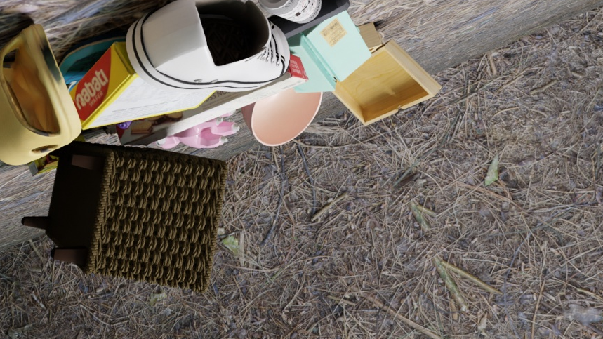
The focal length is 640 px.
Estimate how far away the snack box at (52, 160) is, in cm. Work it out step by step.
Endpoints: (30, 171), (84, 141)
True size ≈ 11.0 cm
Apparent size = √((84 - 30)² + (171 - 141)²) = 62 px
Depth = focal length × true size / apparent size = 640 × 11.0 / 62 = 113.5 cm
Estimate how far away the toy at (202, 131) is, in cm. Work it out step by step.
Endpoints: (156, 144), (232, 113)
True size ≈ 16.0 cm
Apparent size = √((232 - 156)² + (144 - 113)²) = 82 px
Depth = focal length × true size / apparent size = 640 × 16.0 / 82 = 124.9 cm
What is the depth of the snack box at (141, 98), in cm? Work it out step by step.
Endpoints: (78, 115), (213, 90)
True size ≈ 14.8 cm
Apparent size = √((213 - 78)² + (115 - 90)²) = 137 px
Depth = focal length × true size / apparent size = 640 × 14.8 / 137 = 69.1 cm
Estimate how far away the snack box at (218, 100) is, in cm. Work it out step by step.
Endpoints: (119, 141), (303, 68)
True size ≈ 27.7 cm
Apparent size = √((303 - 119)² + (141 - 68)²) = 198 px
Depth = focal length × true size / apparent size = 640 × 27.7 / 198 = 89.5 cm
